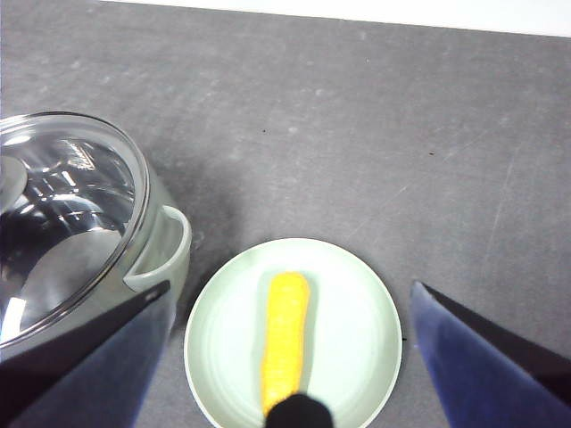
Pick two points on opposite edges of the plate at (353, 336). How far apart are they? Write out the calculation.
Real size ≈ 20.1 cm
Edge pixels: (186, 333), (401, 333)
Size in pixels = 401 − 186 = 215 px
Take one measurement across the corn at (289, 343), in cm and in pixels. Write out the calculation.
Real size ≈ 3.3 cm
Edge pixels: (266, 342), (302, 345)
Size in pixels = √((302 − 266)² + (345 − 342)²) = 36 px
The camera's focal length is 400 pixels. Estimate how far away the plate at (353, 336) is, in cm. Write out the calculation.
Distance from the camera = focal length × real size ÷ size in pixels = 400 × 20.1 ÷ 215 = 37.4 cm
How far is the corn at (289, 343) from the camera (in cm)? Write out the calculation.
Distance from the camera = focal length × real size ÷ size in pixels = 400 × 3.3 ÷ 36 = 36.7 cm
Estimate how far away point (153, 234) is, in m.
0.335
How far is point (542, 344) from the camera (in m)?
0.374
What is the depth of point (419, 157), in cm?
51.5
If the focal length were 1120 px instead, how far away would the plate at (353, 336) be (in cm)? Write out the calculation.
Distance from the camera = focal length × real size ÷ size in pixels = 1120 × 20.1 ÷ 215 = 104.7 cm
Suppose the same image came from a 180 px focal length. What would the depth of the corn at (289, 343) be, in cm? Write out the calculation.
Distance from the camera = focal length × real size ÷ size in pixels = 180 × 3.3 ÷ 36 = 16.5 cm
